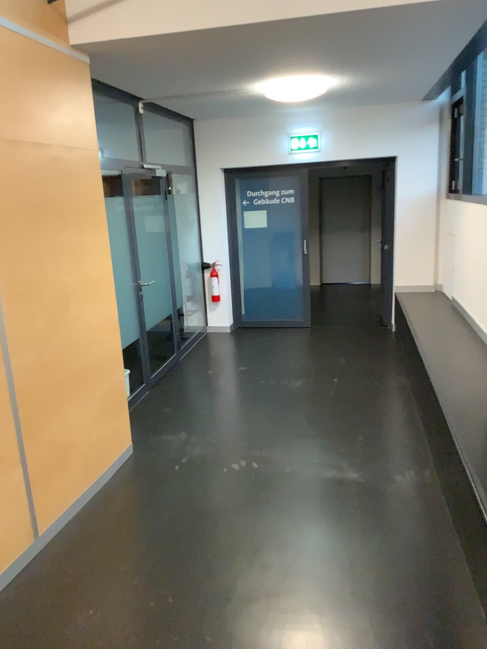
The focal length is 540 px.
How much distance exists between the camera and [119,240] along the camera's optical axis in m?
4.52

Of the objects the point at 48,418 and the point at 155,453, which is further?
the point at 155,453

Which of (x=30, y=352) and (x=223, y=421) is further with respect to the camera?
(x=223, y=421)

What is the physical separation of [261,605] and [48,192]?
2172 mm

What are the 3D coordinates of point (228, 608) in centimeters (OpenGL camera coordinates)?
(-6, -119, -218)

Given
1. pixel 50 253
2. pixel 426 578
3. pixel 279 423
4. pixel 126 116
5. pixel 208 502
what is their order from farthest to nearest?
pixel 126 116
pixel 279 423
pixel 208 502
pixel 50 253
pixel 426 578

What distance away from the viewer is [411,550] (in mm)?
2547

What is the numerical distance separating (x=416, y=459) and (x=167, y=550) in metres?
1.73

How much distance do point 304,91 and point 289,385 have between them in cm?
254

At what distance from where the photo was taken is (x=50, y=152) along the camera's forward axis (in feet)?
9.00

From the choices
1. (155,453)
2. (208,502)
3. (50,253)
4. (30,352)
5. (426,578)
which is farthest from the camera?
(155,453)

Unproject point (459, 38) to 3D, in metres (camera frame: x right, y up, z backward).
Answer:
(1.31, 1.69, -3.24)

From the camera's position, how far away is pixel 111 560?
8.35ft

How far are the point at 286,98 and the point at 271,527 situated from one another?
3.61 metres

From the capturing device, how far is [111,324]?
3490 mm

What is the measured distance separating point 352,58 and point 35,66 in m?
2.04

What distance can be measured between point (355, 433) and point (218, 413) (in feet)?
3.69

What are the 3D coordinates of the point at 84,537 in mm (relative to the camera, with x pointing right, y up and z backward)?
(-813, -1128, -2742)

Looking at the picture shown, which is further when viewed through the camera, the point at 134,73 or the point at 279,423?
the point at 279,423

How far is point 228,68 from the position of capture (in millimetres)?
3600

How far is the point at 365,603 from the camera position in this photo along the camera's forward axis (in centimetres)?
218

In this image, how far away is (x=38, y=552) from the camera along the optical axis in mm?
2584

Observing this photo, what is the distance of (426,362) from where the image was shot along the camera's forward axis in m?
3.87
